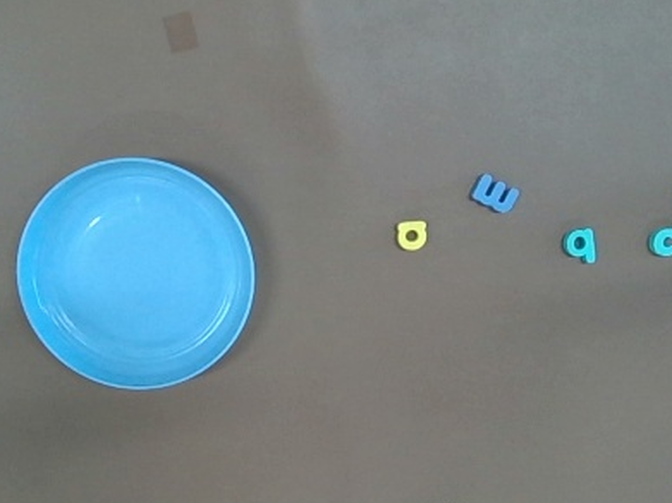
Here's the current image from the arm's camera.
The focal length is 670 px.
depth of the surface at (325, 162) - 575 mm
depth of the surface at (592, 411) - 638 mm
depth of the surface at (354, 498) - 625 mm
